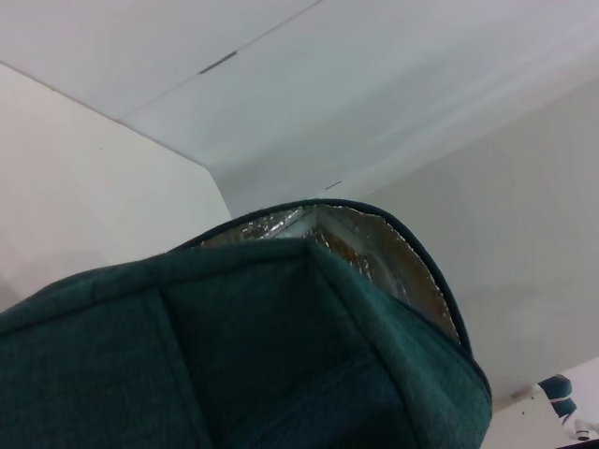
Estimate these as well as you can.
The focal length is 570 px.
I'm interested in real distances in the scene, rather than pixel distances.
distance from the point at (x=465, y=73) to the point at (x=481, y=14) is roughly 7.5 inches
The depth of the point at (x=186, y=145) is 28.4 inches.
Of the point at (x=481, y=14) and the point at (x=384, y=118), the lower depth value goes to the point at (x=481, y=14).
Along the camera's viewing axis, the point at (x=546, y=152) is 53.1 inches out.
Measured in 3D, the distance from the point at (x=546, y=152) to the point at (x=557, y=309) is 14.6 inches.
